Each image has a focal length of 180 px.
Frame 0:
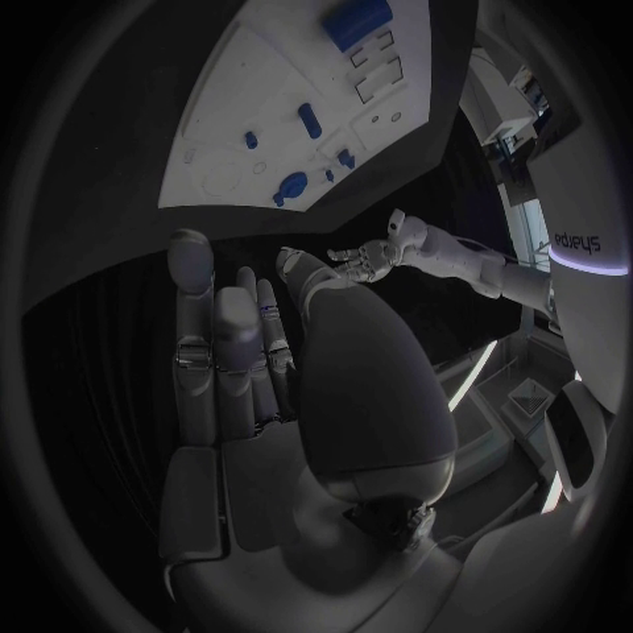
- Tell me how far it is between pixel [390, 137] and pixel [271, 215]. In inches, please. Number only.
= 12.5
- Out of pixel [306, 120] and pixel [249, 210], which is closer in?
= pixel [306, 120]
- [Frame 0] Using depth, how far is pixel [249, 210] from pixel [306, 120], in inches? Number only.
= 8.6
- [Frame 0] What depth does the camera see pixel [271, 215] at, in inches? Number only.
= 16.4
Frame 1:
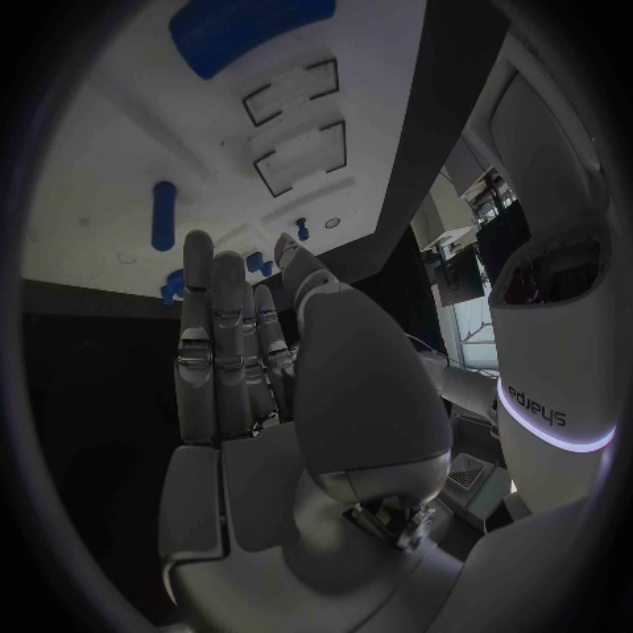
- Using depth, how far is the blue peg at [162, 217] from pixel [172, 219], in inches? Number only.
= 0.3
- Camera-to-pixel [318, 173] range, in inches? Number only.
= 5.1
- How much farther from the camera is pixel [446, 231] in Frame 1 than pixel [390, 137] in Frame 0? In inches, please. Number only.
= 34.1
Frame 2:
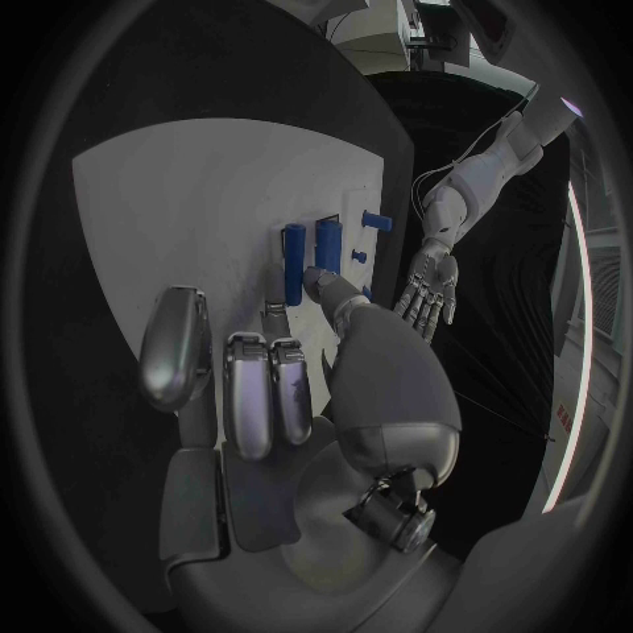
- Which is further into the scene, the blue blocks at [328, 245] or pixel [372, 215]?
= pixel [372, 215]
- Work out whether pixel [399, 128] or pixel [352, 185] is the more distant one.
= pixel [399, 128]
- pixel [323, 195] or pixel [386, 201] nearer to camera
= pixel [323, 195]
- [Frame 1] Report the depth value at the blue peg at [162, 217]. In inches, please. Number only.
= 3.3
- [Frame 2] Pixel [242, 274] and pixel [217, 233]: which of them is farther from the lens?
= pixel [242, 274]
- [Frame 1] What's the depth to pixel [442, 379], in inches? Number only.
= 18.4
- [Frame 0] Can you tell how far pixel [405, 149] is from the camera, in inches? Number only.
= 14.0
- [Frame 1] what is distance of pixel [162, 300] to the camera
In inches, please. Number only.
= 10.0
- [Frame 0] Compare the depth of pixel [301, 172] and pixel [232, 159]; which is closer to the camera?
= pixel [232, 159]
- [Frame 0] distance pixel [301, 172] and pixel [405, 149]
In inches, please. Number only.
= 12.0
